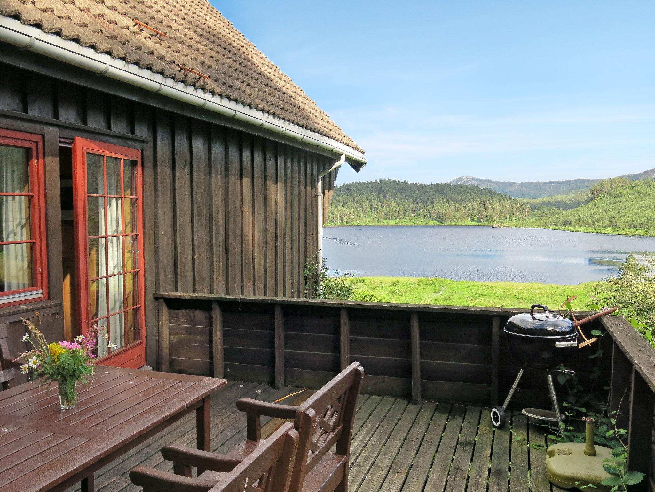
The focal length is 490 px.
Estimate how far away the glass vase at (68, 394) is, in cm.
192.9
